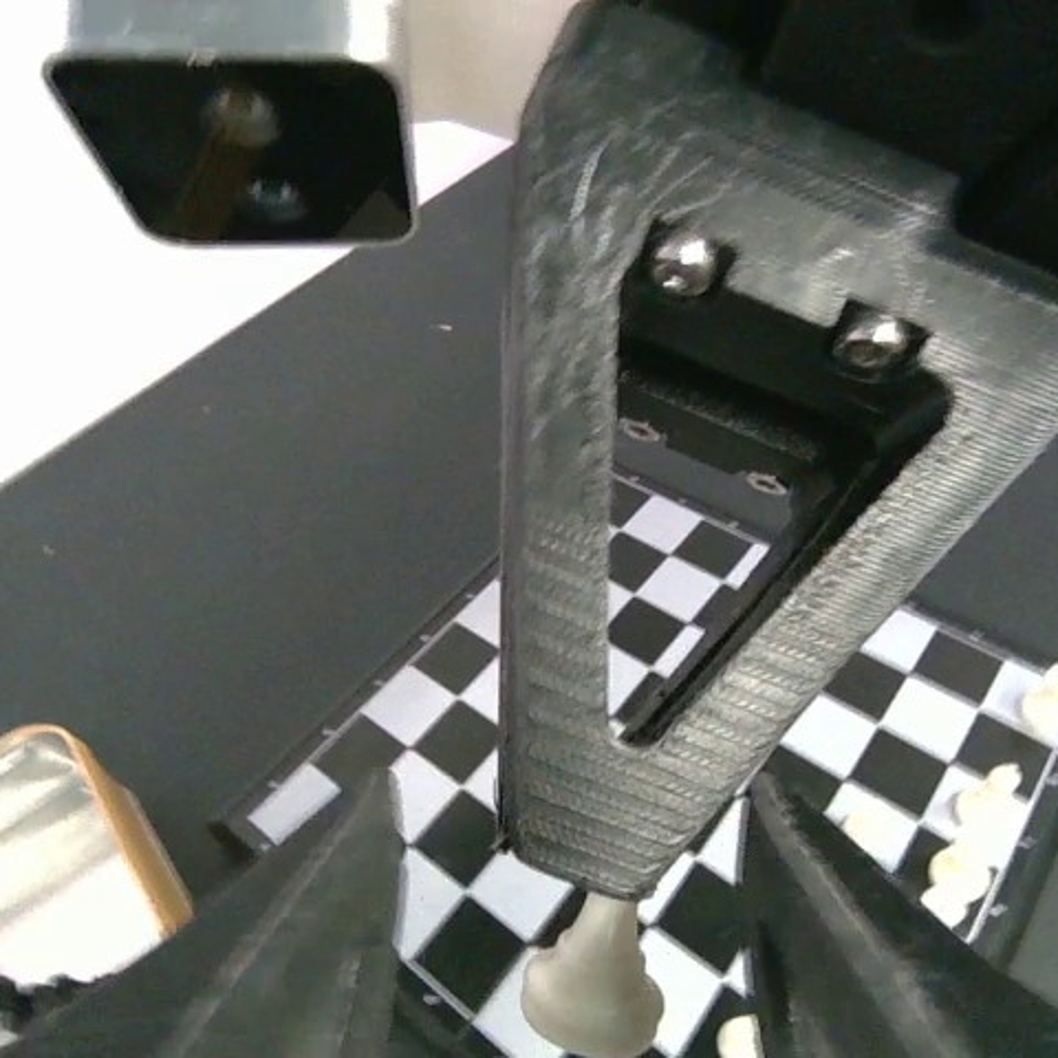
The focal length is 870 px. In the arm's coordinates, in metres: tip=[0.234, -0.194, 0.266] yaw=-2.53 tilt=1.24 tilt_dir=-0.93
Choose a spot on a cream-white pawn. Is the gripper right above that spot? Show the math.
Cream-white pawn: pixel (1045, 706)
Spot straight below the gripper: (573, 834)
Error right in the picture ≈ 0.180 m
Error up in the picture ≈ 0.167 m
Picture right, in the arm's axes = (cos(yaw), sin(yaw)) = (cos(-2.53), sin(-2.53)) = (-0.819, -0.574)
Picture up, in the arm's axes = (-sin(yaw), cos(yaw)) = (0.574, -0.819)
Move = error right · picture right + error up · picture up = 0.180 · (-0.819, -0.574) + 0.167 · (0.574, -0.819) = (-0.052, -0.240) m
Goal = tip + move = (0.234, -0.194) + (-0.052, -0.240) = (0.182, -0.434) m
Distance to move = √((-0.052)² + (-0.240)²) = 0.246 m
Lined up (within 0.02 m)? 0.246 ≥ 0.02, so no
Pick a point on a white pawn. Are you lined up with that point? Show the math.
White pawn: pixel (591, 997)
Spot straight below the gripper: (573, 834)
Error right in the picture ≈ 0.001 m
Error up in the picture ≈ -0.016 m
Picture right, in the arm's axes = (cos(yaw), sin(yaw)) = (cos(-2.53), sin(-2.53)) = (-0.819, -0.574)
Picture up, in the arm's axes = (-sin(yaw), cos(yaw)) = (0.574, -0.819)
Move = error right · picture right + error up · picture up = 0.001 · (-0.819, -0.574) + (-0.016) · (0.574, -0.819) = (-0.010, 0.013) m
Goal = tip + move = (0.234, -0.194) + (-0.010, 0.013) = (0.224, -0.181) m
Distance to move = √((-0.010)² + 0.013²) = 0.016 m
Lined up (within 0.02 m)? 0.016 < 0.02, so yes
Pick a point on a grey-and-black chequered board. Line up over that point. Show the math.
Grey-and-black chequered board: pixel (913, 721)
Spot straight below the gripper: (573, 834)
Error right in the picture ≈ 0.124 m
Error up in the picture ≈ 0.162 m
Picture right, in the arm's axes = (cos(yaw), sin(yaw)) = (cos(-2.53), sin(-2.53)) = (-0.819, -0.574)
Picture up, in the arm's axes = (-sin(yaw), cos(yaw)) = (0.574, -0.819)
Move = error right · picture right + error up · picture up = 0.124 · (-0.819, -0.574) + 0.162 · (0.574, -0.819) = (-0.009, -0.204) m
Goal = tip + move = (0.234, -0.194) + (-0.009, -0.204) = (0.225, -0.398) m
Distance to move = √((-0.009)² + (-0.204)²) = 0.204 m
Already lined up (within 0.02 m)? 0.204 ≥ 0.02, so no
